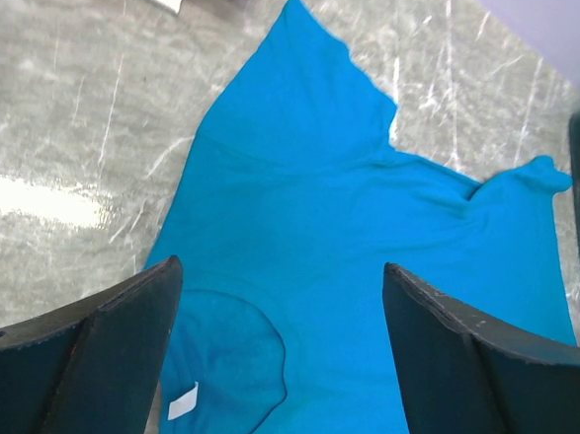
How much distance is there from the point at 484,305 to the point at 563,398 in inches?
19.71

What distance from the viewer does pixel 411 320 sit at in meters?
0.112

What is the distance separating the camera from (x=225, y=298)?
32.1cm

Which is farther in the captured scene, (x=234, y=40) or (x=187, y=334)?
(x=234, y=40)

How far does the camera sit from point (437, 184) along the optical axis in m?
0.469

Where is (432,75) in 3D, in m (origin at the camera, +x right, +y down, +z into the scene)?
(0.182, -0.181, 0.491)

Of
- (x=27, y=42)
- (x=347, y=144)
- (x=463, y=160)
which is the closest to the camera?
(x=27, y=42)

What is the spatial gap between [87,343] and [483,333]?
0.280ft

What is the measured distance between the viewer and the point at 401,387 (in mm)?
123

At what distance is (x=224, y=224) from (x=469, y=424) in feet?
0.890

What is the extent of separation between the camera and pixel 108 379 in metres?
0.094

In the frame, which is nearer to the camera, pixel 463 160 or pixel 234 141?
pixel 234 141

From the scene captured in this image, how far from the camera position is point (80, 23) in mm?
290

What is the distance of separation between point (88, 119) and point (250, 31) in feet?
0.557

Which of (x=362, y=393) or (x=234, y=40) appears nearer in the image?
(x=234, y=40)

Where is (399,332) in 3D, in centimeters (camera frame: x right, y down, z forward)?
(3.6, 3.8, 12.6)

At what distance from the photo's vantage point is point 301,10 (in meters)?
0.393

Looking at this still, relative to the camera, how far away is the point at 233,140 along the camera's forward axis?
0.341m

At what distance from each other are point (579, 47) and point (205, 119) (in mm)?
639

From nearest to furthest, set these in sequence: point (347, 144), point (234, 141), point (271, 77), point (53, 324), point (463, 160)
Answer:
point (53, 324) → point (234, 141) → point (271, 77) → point (347, 144) → point (463, 160)

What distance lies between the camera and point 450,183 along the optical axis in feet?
1.578

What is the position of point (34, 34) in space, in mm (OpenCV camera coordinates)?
(-180, -129, 274)

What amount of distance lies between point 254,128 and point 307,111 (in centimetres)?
6.4
